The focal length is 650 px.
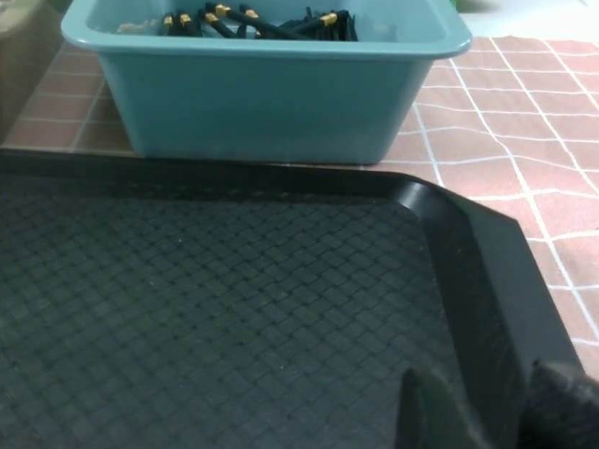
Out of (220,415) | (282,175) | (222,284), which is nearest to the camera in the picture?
(220,415)

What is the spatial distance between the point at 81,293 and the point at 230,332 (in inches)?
3.04

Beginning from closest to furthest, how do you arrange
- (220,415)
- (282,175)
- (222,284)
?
(220,415) < (222,284) < (282,175)

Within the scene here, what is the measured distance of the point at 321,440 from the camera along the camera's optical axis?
26.3 centimetres

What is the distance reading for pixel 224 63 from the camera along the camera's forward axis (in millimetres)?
367

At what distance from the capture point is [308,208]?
1.285 feet

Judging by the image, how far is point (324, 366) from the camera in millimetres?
293

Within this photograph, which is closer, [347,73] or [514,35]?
[347,73]

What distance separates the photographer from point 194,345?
0.296 m

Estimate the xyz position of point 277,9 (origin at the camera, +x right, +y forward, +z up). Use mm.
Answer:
(-21, 617, 200)

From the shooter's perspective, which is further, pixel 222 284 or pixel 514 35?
pixel 514 35

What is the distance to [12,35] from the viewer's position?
366mm

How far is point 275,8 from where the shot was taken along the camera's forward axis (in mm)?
617

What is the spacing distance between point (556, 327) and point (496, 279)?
34mm

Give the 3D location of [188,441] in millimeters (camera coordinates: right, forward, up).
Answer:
(-44, 256, -86)

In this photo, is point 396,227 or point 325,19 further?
point 325,19

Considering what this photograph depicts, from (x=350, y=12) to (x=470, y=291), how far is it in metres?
0.365

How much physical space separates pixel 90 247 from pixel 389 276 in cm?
16.0

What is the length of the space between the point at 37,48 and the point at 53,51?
6.6cm

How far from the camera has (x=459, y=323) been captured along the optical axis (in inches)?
12.51

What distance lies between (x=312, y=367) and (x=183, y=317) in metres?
0.066

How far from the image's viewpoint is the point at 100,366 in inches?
11.10

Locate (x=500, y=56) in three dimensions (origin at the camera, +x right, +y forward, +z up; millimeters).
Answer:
(177, 604, 149)
